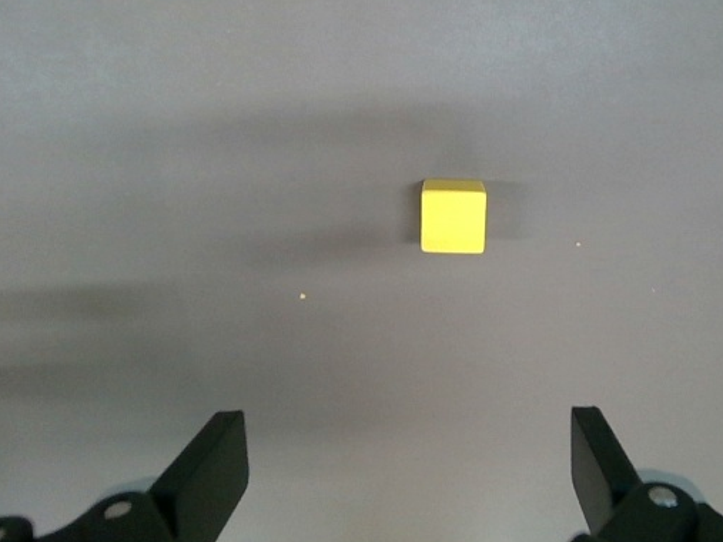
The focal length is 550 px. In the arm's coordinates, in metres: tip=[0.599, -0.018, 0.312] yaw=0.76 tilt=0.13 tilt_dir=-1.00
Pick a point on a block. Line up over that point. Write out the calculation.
Block: at (455, 217)
Spot straight below the gripper: (436, 211)
Error right in the picture ≈ 0.014 m
Error up in the picture ≈ -0.005 m
Picture right, in the arm's axes = (cos(yaw), sin(yaw)) = (cos(0.76), sin(0.76)) = (0.725, 0.689)
Picture up, in the arm's axes = (-sin(yaw), cos(yaw)) = (-0.689, 0.725)
Move = error right × picture right + error up × picture up = 0.014 × (0.725, 0.689) + (-0.005) × (-0.689, 0.725) = (0.014, 0.006) m
Target = tip + move = (0.599, -0.018) + (0.014, 0.006) = (0.613, -0.012) m
Length of the move = √(0.014² + 0.006²) = 0.015 m
Lined up to begin with (within 0.02 m)? 0.015 < 0.02, so yes
